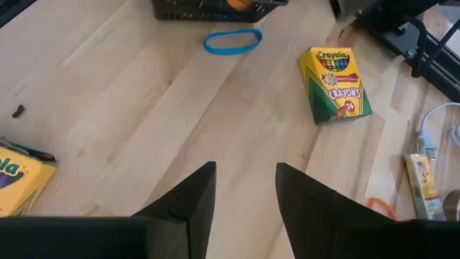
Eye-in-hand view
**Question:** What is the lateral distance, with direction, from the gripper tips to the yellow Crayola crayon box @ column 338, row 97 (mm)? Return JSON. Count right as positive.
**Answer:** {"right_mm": 126}

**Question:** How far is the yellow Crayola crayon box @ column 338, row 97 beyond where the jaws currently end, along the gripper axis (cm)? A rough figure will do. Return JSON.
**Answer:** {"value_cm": 19}

